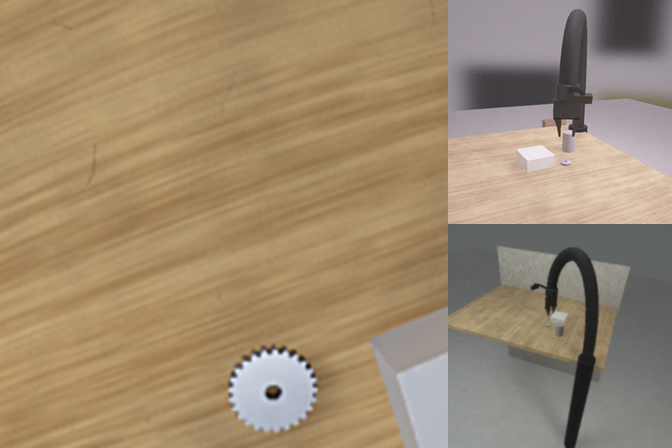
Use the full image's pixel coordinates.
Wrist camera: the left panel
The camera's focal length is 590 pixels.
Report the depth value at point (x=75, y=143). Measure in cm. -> Roughly 21.5 centimeters.
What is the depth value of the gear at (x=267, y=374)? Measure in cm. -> Maybe 22.0 centimeters.
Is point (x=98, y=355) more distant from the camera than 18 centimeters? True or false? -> true
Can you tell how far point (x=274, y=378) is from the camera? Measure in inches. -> 8.7 inches from the camera.
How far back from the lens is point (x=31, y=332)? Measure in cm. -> I'd estimate 22.4 centimeters.
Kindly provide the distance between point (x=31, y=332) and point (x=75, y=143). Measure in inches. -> Just about 3.0 inches.
